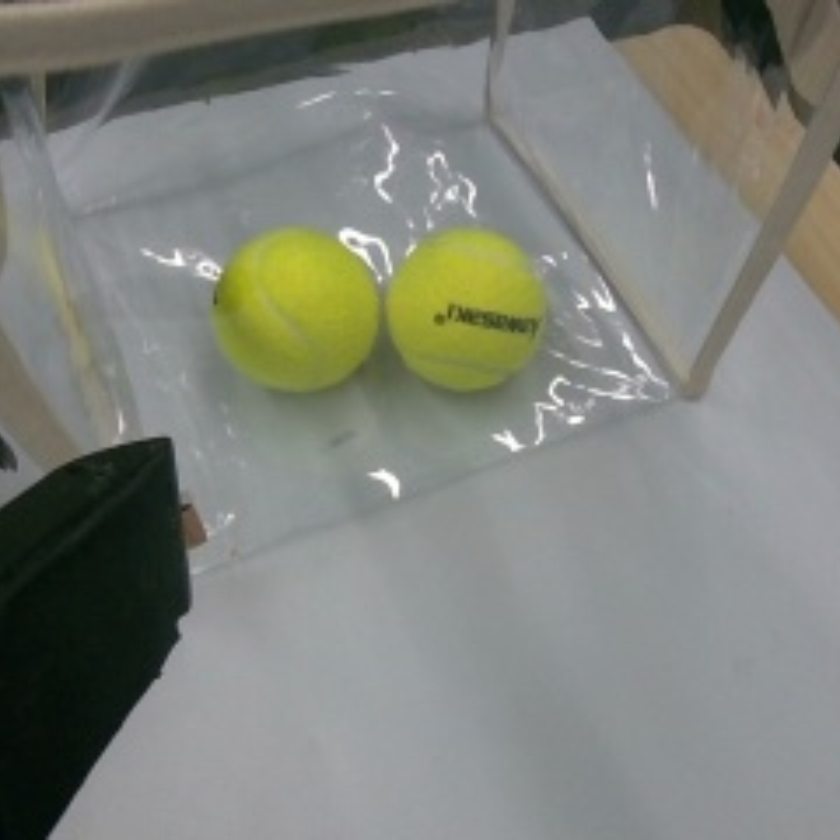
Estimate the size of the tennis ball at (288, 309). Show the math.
Actual size ≈ 6.3 cm
Edges: (211, 309), (376, 309)
Size in pixels = 376 − 211 = 165 px
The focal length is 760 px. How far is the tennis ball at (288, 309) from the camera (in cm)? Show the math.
Depth = focal length × actual size / size in pixels = 760 × 6.3 / 165 = 29.0 cm
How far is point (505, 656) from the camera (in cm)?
28.5
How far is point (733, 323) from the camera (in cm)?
30.9
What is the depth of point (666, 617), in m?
0.298
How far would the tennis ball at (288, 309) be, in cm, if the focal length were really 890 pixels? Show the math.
Depth = focal length × actual size / size in pixels = 890 × 6.3 / 165 = 34.0 cm
